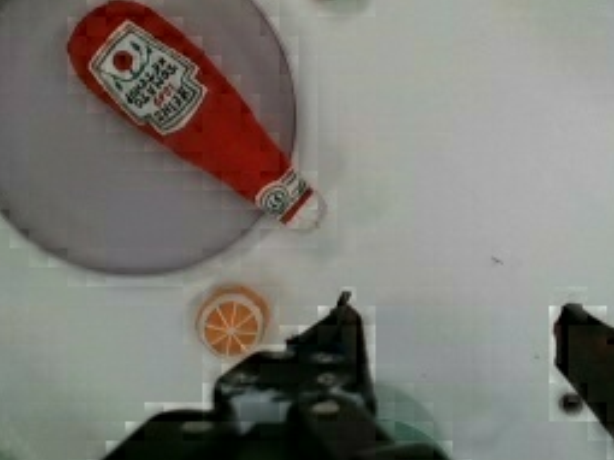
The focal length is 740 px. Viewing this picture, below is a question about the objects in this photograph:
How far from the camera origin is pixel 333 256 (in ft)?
1.82

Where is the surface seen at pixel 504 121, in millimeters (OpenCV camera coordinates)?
(148, -81, 553)

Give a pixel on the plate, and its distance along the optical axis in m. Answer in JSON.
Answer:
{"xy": [56, 193], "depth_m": 0.538}

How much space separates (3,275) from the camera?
54.9cm

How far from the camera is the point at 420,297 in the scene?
553 mm

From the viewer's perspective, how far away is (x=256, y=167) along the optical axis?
0.50 metres

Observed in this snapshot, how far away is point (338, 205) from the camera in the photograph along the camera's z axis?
55.0 centimetres

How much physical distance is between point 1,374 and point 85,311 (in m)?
0.08

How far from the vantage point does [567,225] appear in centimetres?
55.5

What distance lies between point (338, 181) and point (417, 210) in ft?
0.21

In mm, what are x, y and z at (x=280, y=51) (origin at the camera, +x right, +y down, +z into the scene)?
(-19, -129, 535)

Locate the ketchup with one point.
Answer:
(191, 111)

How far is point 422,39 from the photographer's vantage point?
0.54 m

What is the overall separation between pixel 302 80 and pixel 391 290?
16.8 centimetres

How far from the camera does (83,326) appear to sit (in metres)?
0.55

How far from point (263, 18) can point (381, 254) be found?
0.630 feet
